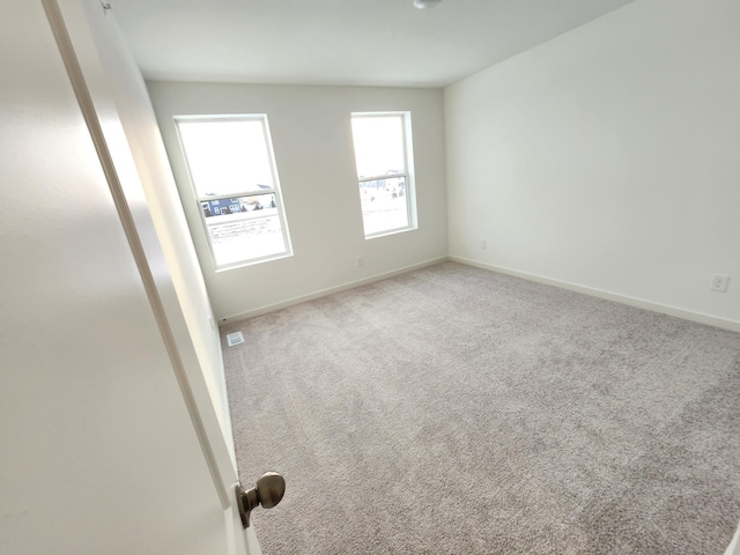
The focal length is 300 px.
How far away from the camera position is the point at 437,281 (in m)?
3.78

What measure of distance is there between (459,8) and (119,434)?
2.61 m

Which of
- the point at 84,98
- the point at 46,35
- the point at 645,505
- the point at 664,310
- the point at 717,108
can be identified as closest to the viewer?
the point at 46,35

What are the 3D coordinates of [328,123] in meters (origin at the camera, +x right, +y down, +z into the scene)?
(-0.45, -1.68, 3.28)

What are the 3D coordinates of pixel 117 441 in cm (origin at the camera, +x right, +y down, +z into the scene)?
(-22, 14, 27)

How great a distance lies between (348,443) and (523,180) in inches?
123

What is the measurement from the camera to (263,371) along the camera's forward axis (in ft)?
7.72

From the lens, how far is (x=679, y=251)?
7.68 ft

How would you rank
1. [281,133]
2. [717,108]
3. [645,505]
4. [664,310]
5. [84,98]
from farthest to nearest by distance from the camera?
[281,133], [664,310], [717,108], [645,505], [84,98]

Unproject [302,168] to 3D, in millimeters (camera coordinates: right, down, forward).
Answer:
(-727, -1175, 3238)

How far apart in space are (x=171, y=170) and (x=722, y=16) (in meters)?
4.05

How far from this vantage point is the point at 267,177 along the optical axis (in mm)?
3230

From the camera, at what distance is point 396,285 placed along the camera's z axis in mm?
3812

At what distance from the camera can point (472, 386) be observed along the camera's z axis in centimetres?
195

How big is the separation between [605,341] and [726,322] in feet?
2.87

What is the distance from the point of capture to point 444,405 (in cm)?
182

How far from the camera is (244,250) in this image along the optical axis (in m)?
3.32

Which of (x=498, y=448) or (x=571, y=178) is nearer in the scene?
(x=498, y=448)

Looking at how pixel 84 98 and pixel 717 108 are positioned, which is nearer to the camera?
pixel 84 98

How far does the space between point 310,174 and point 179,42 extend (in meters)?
1.52

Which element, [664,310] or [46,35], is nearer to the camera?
[46,35]

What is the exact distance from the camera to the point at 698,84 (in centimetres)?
203

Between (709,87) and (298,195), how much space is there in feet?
10.9
